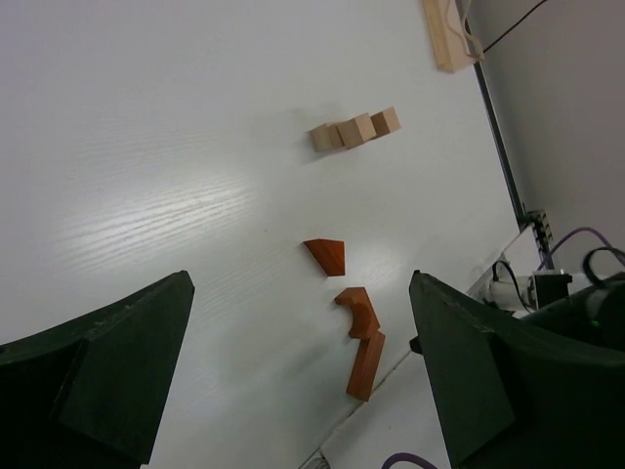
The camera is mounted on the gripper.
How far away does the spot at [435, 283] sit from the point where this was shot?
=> The depth is 5.0 in.
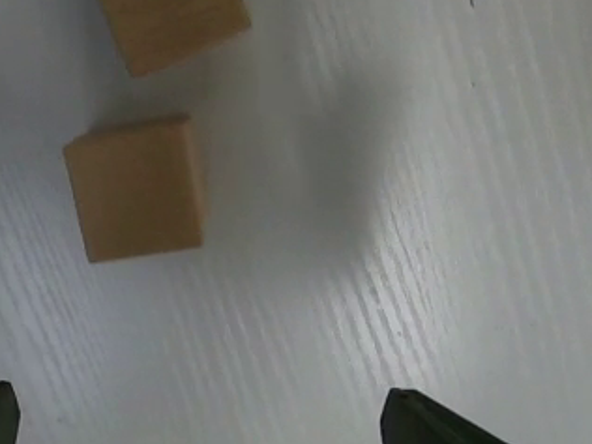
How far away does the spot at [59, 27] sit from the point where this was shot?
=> The depth is 7.5 in.
